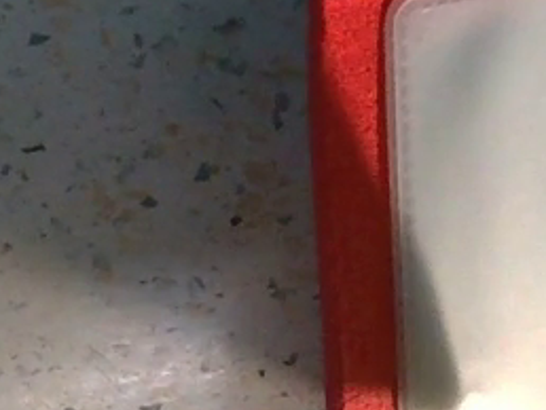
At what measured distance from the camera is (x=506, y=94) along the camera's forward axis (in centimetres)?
11.6

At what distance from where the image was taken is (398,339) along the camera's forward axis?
120mm

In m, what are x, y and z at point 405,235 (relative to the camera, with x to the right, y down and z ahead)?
(0.017, 0.004, 0.116)

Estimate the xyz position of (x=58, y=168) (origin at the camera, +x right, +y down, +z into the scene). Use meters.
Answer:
(-0.030, -0.005, 0.111)

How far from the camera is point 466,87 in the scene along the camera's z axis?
11.4cm

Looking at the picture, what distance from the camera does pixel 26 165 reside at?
11.0 cm

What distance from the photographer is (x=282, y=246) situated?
12.3cm

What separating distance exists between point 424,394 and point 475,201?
0.028m

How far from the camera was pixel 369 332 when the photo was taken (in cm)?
11.8

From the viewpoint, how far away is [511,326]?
0.411 feet

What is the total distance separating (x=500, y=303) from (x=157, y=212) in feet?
0.163

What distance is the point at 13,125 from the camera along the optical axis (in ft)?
0.355

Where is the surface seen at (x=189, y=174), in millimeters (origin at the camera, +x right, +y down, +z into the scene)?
(-12, -4, 117)

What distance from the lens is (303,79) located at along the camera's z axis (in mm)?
117

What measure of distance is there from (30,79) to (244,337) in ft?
0.164

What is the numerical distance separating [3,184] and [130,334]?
29 millimetres
